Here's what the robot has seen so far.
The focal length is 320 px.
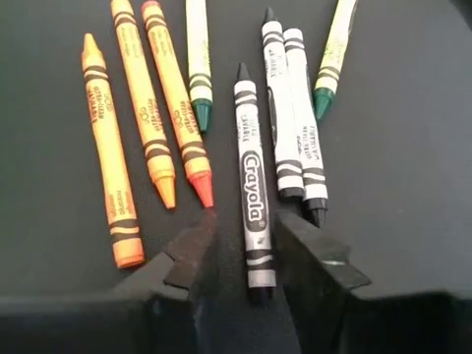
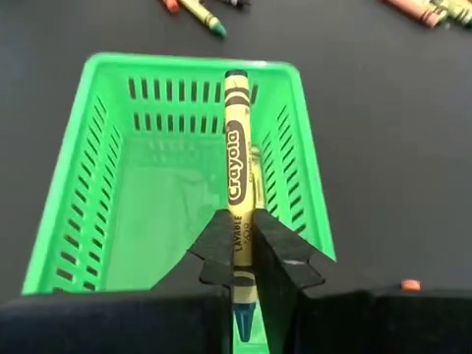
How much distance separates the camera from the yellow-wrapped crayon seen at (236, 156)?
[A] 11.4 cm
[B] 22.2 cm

[A] 11.4 cm

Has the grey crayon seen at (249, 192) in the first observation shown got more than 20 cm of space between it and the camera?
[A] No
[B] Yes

[A] No

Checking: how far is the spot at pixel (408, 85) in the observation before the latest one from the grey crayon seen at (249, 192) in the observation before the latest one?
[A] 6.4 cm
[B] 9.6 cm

[B] 9.6 cm

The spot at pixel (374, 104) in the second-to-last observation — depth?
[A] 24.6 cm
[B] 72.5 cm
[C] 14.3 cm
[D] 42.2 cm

[C] 14.3 cm

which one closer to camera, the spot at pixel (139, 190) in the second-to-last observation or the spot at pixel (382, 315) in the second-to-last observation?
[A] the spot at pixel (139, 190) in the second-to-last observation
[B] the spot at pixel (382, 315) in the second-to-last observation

[B] the spot at pixel (382, 315) in the second-to-last observation

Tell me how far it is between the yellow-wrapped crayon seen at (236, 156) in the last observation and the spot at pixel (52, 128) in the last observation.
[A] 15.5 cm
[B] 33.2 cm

[A] 15.5 cm

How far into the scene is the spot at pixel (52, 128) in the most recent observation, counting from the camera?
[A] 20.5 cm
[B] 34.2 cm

[A] 20.5 cm

